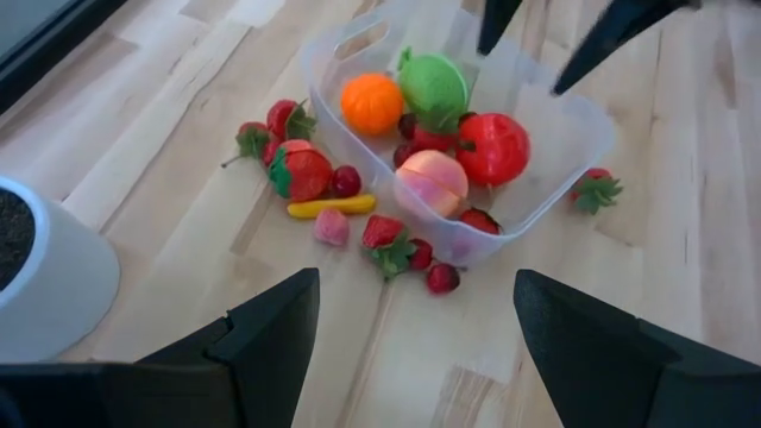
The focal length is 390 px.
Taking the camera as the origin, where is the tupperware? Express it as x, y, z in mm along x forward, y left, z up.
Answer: (368, -176, 90)
